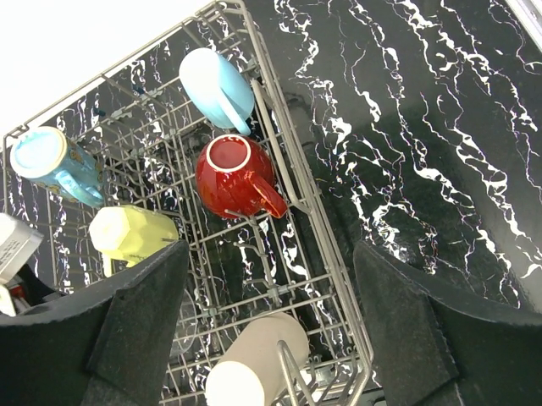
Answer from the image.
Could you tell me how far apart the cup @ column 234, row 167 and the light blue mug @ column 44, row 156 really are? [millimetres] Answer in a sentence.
The cup @ column 234, row 167 and the light blue mug @ column 44, row 156 sit about 292 millimetres from each other.

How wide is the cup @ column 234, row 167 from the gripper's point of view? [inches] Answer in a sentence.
The width of the cup @ column 234, row 167 is 4.0 inches.

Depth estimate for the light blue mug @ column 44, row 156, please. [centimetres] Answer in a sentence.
The light blue mug @ column 44, row 156 appears at a camera distance of 47.4 centimetres.

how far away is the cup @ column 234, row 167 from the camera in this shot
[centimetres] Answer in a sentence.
The cup @ column 234, row 167 sits 40.4 centimetres from the camera.

